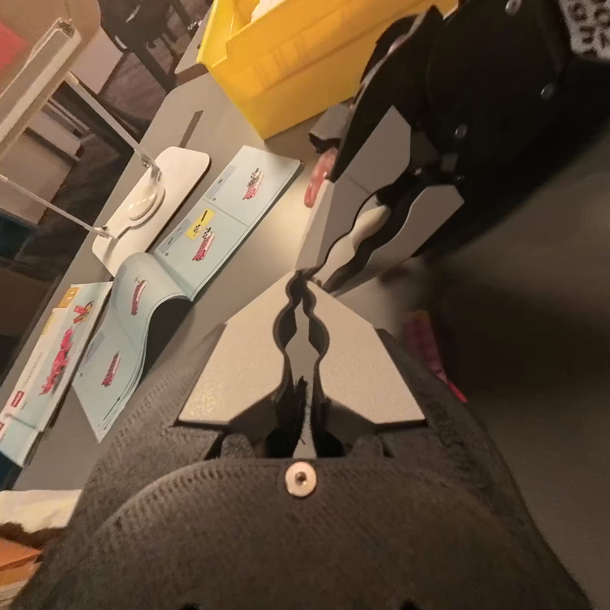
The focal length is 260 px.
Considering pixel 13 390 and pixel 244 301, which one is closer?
pixel 244 301

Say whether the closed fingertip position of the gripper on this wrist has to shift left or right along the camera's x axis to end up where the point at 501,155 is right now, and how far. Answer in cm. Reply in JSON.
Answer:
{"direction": "right", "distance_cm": 9.9}

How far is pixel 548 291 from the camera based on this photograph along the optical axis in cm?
15.2

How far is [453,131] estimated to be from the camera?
0.398 feet

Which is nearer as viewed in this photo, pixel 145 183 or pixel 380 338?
pixel 380 338

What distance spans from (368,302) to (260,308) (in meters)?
0.11

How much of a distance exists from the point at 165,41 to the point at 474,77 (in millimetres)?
3080

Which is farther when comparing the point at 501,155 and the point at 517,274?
the point at 517,274

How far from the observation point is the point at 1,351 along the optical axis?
202.4 cm

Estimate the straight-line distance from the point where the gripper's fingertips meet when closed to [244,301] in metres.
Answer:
0.12

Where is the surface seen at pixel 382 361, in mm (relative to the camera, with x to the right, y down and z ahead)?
(25, 18, 82)

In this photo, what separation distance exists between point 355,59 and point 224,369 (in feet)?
1.08

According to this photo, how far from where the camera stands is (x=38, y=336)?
408 millimetres

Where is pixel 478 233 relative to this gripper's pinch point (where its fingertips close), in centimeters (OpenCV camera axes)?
(12.3, -3.5, 2.9)

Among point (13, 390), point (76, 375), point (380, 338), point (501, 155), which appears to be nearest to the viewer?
point (380, 338)

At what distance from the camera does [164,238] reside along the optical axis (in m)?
0.36

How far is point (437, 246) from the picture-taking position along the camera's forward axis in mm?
190

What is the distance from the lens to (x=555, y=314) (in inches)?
5.78

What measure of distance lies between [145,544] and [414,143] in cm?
18.6

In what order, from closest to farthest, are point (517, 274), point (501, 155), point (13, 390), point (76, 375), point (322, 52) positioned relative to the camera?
point (501, 155), point (517, 274), point (322, 52), point (76, 375), point (13, 390)

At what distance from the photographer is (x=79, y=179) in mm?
2821

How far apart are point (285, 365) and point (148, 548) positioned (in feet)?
0.16

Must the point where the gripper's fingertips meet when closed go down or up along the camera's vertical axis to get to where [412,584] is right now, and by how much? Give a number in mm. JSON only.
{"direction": "down", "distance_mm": 57}

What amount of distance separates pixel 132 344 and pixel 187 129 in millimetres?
399

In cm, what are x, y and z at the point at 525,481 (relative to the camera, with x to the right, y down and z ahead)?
(11.0, 8.8, 12.8)

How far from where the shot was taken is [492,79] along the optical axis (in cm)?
11.3

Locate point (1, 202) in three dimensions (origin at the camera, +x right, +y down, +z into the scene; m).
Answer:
(-3.126, -1.053, 2.638)
